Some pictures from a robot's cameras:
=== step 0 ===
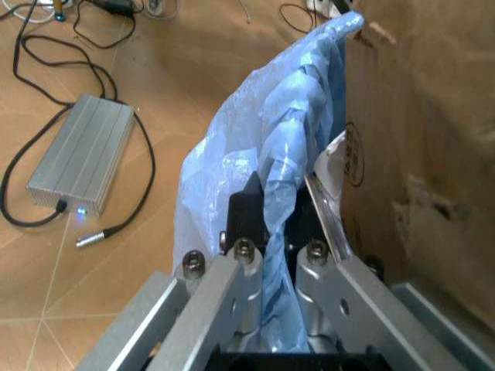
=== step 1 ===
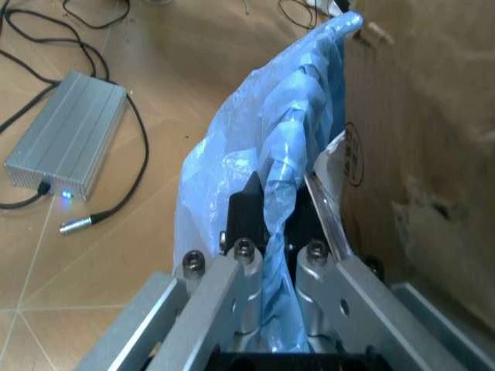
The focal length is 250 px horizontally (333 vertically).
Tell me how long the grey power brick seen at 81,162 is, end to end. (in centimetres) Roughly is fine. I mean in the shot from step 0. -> Approximately 24 cm.
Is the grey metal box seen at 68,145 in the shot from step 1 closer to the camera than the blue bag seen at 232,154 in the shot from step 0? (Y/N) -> N.
